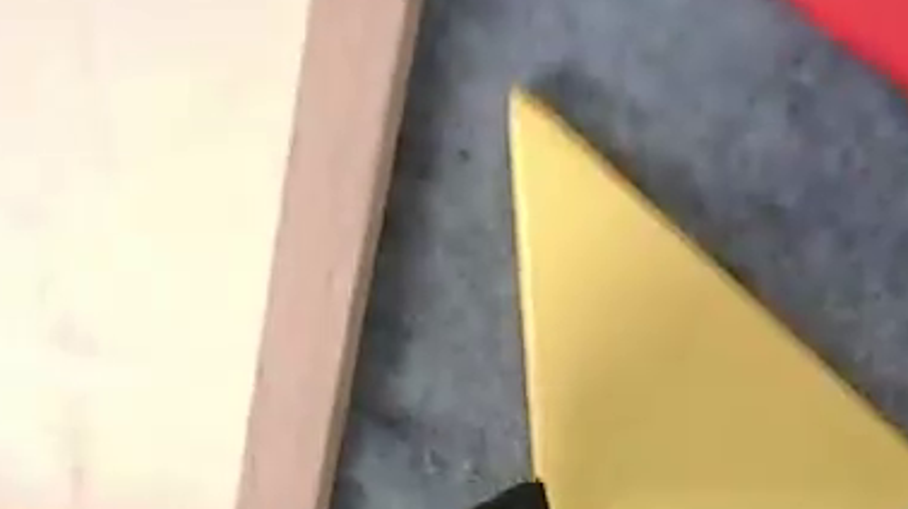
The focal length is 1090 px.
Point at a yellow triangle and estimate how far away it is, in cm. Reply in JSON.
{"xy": [721, 478], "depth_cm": 13.3}
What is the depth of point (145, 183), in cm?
12.7
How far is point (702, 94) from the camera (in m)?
0.12
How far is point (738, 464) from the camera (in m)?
0.13
